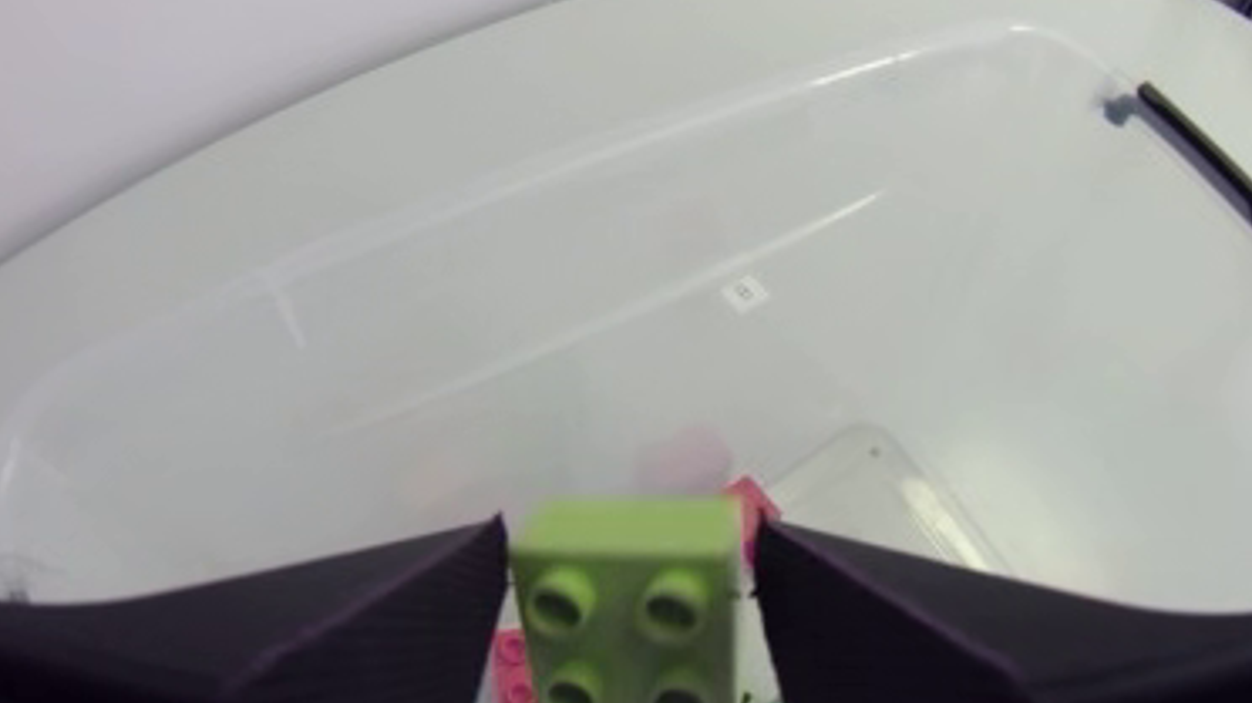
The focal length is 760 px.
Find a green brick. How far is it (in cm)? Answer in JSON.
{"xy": [627, 576], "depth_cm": 9.7}
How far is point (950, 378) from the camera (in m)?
0.32
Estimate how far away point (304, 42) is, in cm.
41.3
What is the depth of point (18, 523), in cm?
9.6
